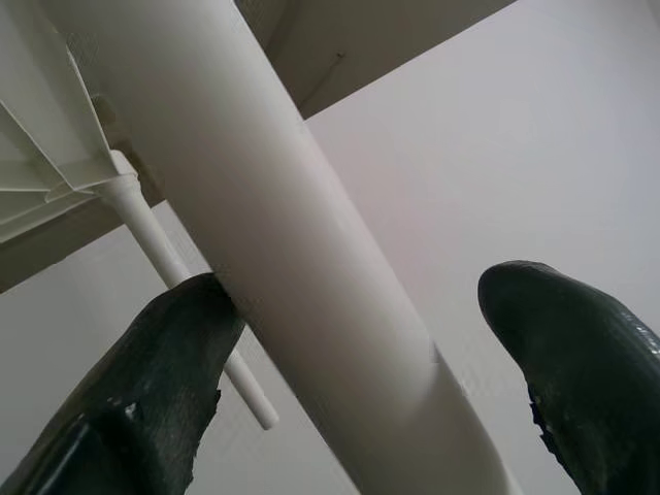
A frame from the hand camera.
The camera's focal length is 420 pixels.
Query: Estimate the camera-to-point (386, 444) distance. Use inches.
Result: roughly 3.1 in
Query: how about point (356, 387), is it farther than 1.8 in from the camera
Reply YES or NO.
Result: YES
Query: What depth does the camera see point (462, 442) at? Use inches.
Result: roughly 3.2 in
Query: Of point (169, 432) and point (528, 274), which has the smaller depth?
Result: point (169, 432)
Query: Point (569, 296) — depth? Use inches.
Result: roughly 2.9 in
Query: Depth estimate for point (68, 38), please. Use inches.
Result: roughly 2.8 in
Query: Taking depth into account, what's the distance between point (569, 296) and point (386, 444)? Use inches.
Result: roughly 1.7 in
